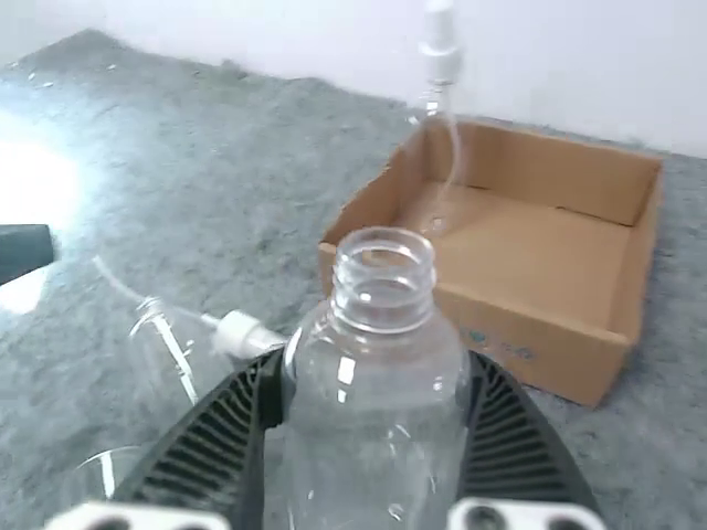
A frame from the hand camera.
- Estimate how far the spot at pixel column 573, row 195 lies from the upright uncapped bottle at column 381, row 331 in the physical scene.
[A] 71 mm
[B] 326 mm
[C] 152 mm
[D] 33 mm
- [B] 326 mm
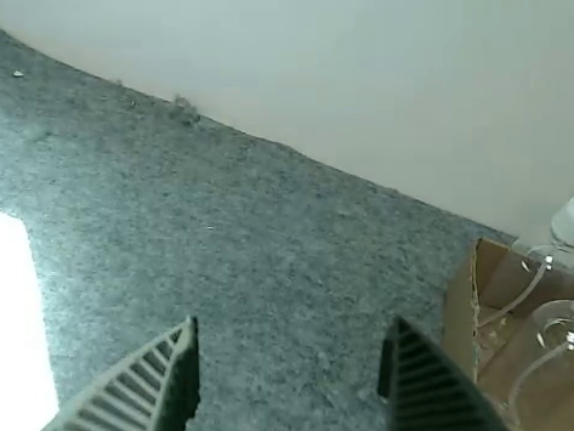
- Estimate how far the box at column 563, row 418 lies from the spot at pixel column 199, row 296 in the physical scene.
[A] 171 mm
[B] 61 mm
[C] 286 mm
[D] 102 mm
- [C] 286 mm
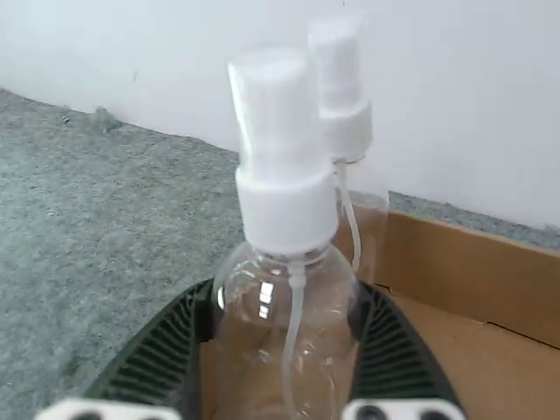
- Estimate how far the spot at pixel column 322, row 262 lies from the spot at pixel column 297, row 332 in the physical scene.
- 22 mm.
